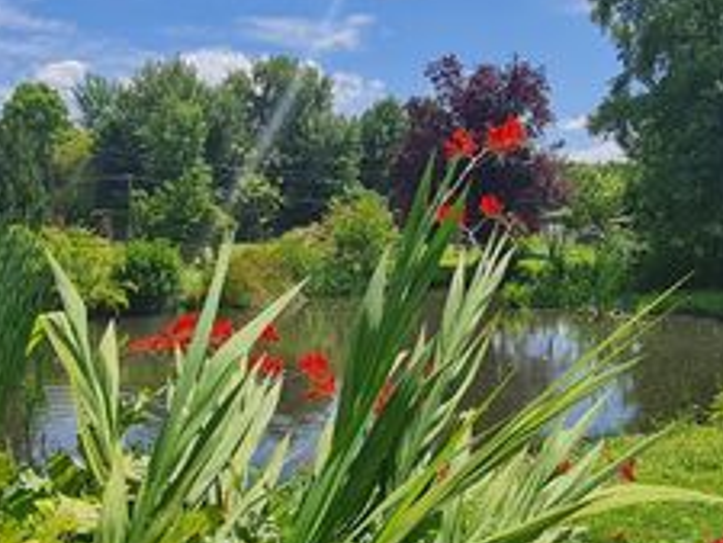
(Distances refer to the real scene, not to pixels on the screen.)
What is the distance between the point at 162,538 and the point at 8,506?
342mm

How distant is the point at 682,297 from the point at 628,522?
11371 millimetres

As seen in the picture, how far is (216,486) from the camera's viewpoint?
68.6 inches

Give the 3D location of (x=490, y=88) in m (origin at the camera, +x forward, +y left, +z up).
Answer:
(20.98, -2.94, 4.15)

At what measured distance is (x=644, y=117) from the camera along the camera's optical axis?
16105 mm

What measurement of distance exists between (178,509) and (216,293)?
45 cm

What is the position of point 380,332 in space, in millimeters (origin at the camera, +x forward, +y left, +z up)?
(1225, -27, -82)

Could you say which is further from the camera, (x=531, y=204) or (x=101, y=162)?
(x=101, y=162)

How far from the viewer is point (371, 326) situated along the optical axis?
48.5 inches

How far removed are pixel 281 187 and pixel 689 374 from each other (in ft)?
116

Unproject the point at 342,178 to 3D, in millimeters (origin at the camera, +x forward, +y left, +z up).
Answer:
(42512, 837, 4251)

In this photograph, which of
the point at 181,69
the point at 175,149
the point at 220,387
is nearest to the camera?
the point at 220,387

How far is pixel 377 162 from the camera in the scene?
42895 mm

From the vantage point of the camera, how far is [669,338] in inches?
419

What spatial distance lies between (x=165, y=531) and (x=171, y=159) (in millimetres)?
39870

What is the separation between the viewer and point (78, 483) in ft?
5.07

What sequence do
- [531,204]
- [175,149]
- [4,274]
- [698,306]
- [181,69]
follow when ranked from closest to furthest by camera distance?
[4,274]
[698,306]
[531,204]
[175,149]
[181,69]

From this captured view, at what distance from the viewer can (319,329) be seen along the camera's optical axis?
1049cm

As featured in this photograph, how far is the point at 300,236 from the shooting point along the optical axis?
21011 millimetres

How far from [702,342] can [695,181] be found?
16.8 feet

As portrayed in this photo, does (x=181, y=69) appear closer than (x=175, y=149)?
No

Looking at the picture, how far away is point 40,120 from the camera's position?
51.7 meters

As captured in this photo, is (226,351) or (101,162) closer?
(226,351)
